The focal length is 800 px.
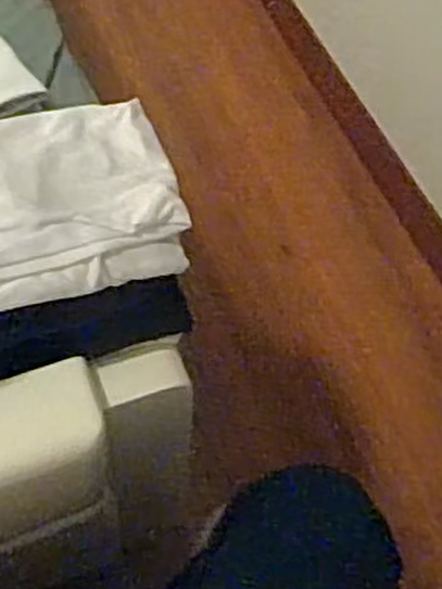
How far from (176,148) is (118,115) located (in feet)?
2.303

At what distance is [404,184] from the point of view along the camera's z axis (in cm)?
133.6

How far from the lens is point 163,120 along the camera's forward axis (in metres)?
1.405

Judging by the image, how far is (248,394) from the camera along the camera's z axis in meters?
1.203

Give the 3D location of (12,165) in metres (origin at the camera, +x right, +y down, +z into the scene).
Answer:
(-0.167, -0.104, 0.618)

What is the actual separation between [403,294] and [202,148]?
42.0 cm

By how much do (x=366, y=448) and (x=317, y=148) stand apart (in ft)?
1.739

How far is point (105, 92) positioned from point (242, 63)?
27.2 cm

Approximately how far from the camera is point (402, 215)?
1.316 metres

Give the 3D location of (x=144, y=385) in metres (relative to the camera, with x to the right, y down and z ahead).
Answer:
(-0.064, 0.074, 0.664)

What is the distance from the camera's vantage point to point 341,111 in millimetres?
1436

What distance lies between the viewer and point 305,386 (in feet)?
3.920

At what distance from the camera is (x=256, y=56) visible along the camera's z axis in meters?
1.511

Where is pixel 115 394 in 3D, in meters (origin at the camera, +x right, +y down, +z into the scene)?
(-0.087, 0.080, 0.653)

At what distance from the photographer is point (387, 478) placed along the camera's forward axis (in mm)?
1109

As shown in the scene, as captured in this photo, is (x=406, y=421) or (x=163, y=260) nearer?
(x=163, y=260)

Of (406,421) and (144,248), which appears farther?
(406,421)

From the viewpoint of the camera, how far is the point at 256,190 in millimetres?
1339

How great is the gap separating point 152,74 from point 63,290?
38.54 inches

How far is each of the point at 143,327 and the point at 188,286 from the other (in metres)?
0.588
